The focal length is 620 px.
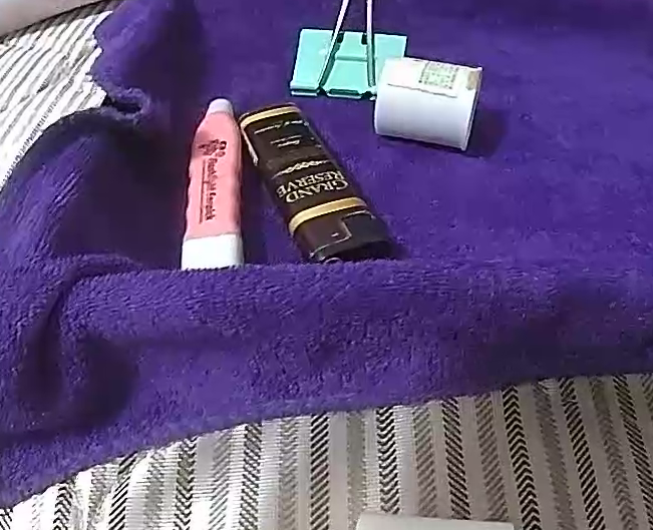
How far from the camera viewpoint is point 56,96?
0.263m

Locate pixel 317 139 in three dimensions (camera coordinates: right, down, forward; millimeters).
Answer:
(-4, -41, 200)

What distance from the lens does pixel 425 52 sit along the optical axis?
264 mm

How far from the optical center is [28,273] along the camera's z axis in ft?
0.403

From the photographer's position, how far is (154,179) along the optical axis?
185 mm

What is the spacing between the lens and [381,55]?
0.230 m

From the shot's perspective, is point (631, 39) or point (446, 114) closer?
point (446, 114)

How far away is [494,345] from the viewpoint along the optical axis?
0.133m

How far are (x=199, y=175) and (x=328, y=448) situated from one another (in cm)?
9.3

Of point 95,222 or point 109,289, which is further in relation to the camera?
point 95,222

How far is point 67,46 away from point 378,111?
7.98 inches

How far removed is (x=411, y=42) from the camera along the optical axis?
10.58 inches

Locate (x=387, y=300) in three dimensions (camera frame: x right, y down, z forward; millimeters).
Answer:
(12, 7, 125)

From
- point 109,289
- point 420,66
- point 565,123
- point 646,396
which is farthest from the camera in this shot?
point 565,123

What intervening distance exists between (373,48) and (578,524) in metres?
0.183

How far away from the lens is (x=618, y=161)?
0.213m

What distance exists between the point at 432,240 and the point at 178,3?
0.163 metres

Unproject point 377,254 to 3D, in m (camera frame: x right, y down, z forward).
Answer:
(0.014, -0.003, 0.171)

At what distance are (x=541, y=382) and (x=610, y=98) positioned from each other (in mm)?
160

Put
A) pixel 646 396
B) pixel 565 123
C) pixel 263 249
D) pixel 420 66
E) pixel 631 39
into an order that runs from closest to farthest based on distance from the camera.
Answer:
pixel 646 396 → pixel 263 249 → pixel 420 66 → pixel 565 123 → pixel 631 39

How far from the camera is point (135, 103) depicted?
175 mm

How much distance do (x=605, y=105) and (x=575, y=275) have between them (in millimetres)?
152

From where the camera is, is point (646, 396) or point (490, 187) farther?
point (490, 187)
